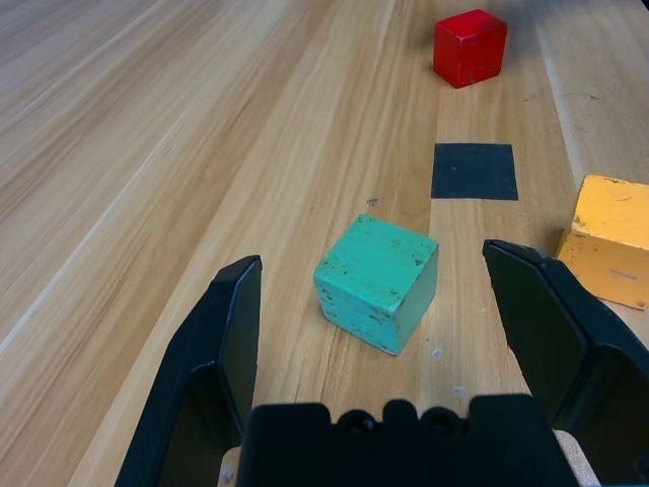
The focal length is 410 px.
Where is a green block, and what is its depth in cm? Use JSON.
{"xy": [378, 282], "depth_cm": 17.1}
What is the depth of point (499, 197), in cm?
24.1
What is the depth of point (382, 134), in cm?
30.1
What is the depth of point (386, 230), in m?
0.189
